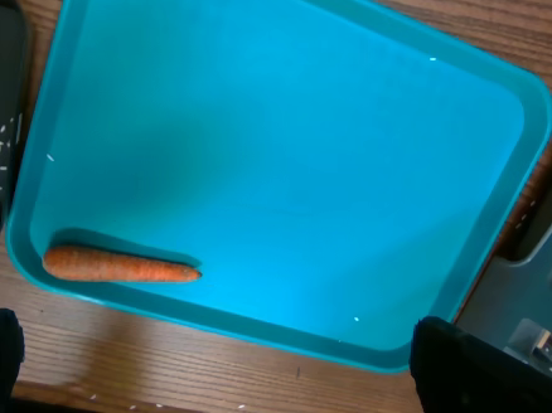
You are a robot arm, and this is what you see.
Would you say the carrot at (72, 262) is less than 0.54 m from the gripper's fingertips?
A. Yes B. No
A
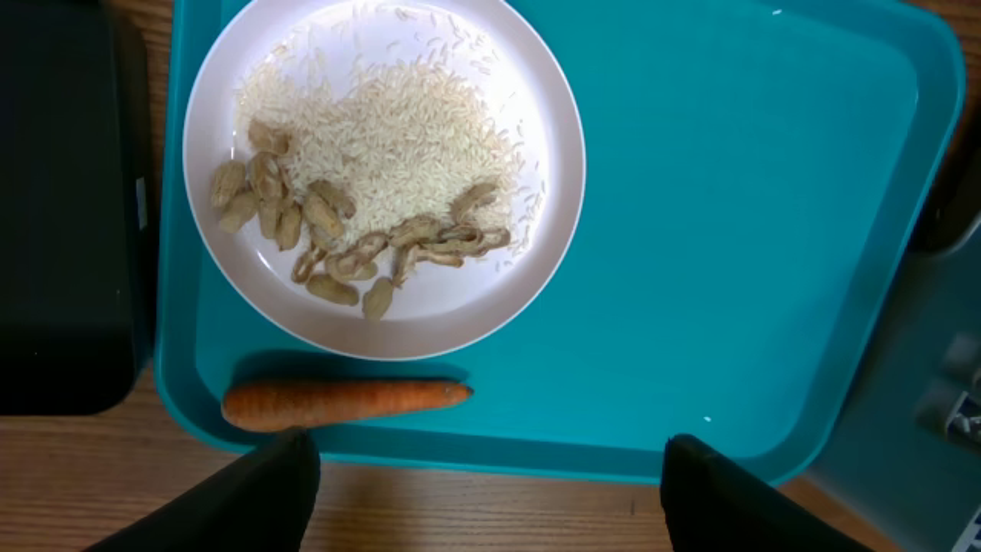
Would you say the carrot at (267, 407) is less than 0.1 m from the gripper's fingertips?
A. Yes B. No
B
